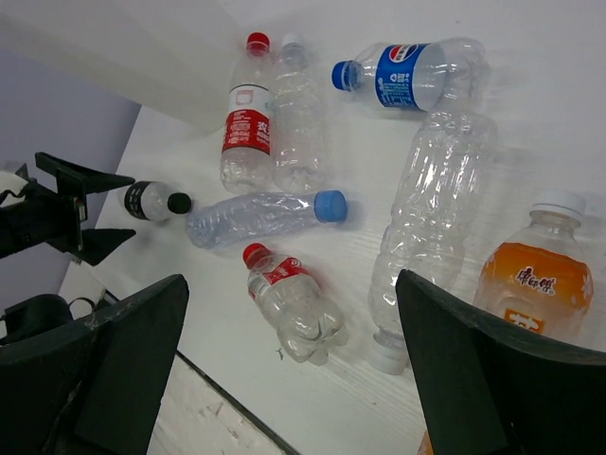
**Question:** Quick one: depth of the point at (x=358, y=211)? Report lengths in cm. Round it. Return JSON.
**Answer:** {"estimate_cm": 39}

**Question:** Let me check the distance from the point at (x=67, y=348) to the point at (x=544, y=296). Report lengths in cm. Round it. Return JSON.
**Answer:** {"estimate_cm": 24}

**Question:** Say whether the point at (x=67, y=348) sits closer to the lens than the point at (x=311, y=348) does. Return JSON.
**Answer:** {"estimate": true}

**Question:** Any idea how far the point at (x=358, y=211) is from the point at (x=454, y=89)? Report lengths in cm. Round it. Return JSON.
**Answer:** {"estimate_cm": 14}

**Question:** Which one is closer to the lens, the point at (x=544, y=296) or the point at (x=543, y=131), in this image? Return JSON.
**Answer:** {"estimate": "point at (x=544, y=296)"}

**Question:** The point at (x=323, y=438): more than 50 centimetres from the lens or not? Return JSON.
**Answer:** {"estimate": false}

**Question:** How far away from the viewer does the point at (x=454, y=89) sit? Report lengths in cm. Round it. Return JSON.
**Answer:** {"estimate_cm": 31}

